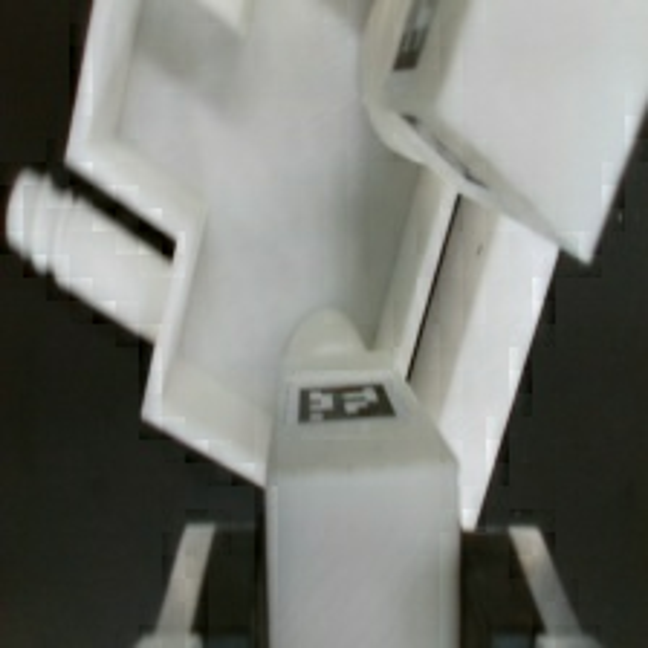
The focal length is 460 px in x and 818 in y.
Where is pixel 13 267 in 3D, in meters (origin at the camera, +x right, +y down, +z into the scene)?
(-0.104, -0.009, 0.150)

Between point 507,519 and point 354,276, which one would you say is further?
point 507,519

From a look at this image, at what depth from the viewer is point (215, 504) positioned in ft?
0.560

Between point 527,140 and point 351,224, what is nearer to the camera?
point 527,140

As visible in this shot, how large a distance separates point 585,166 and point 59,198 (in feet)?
0.431

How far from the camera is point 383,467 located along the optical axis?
7.0 centimetres

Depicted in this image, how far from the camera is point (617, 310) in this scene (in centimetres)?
17.7

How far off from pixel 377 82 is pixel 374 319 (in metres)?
0.056

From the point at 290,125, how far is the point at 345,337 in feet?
0.146

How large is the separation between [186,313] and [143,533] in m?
0.051

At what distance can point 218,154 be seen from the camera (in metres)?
0.150

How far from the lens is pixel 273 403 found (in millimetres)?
163

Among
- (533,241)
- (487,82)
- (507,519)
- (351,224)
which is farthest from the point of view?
(507,519)

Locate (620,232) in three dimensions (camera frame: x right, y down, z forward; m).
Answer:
(0.110, -0.018, 0.172)

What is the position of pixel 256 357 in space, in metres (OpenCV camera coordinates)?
(-0.026, 0.008, 0.161)

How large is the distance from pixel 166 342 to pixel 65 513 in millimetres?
69

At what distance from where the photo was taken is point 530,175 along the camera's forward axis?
0.231 feet

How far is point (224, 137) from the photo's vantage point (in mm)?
149

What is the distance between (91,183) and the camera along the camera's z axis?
149mm

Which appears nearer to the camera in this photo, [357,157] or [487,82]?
[487,82]

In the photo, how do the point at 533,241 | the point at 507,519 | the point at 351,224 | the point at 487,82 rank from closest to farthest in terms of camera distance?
the point at 487,82
the point at 533,241
the point at 351,224
the point at 507,519

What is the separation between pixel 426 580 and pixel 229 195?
0.105 metres

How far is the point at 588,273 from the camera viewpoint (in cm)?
17.3
